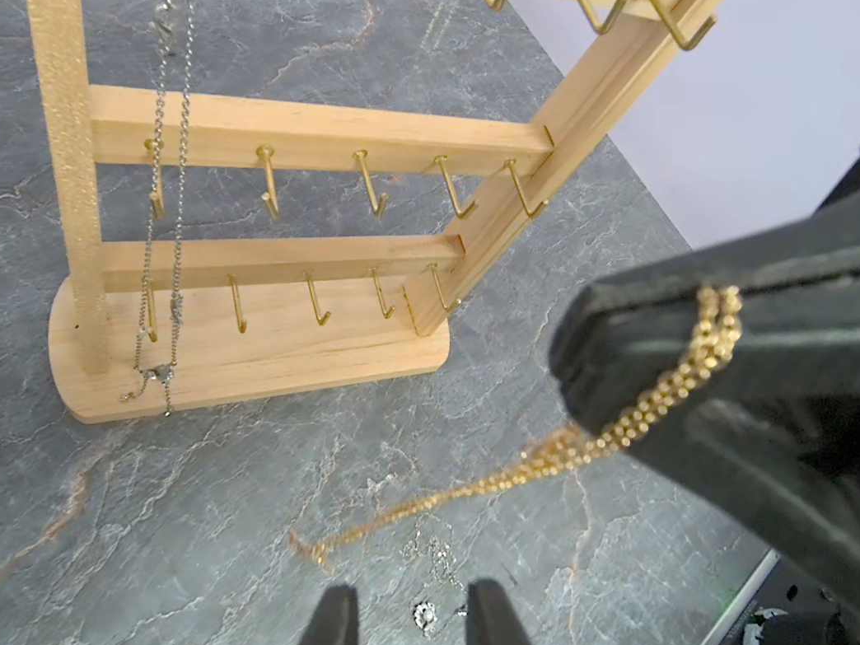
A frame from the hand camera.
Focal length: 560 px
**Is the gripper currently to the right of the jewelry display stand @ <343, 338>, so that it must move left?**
Yep

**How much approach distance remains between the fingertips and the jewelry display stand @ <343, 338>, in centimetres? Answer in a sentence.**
Along the gripper's pointing direction, the jewelry display stand @ <343, 338> lies ahead of the fingertips by 26.4cm.

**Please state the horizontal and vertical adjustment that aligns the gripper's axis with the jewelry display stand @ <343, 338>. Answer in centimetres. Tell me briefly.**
Move 4.0cm to the left and 10.5cm down.

